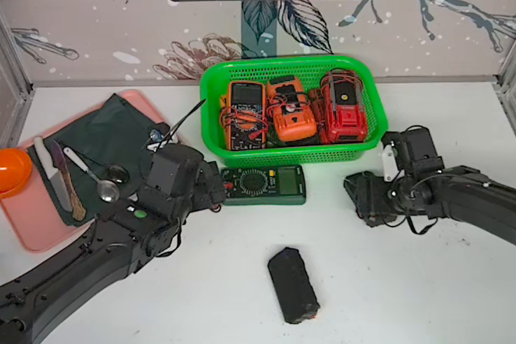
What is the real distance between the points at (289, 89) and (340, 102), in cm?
11.3
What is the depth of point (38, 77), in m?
1.265
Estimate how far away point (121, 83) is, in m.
1.275
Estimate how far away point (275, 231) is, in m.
0.986
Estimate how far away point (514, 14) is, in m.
1.178
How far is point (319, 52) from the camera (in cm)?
122.5
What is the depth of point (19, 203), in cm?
102.0
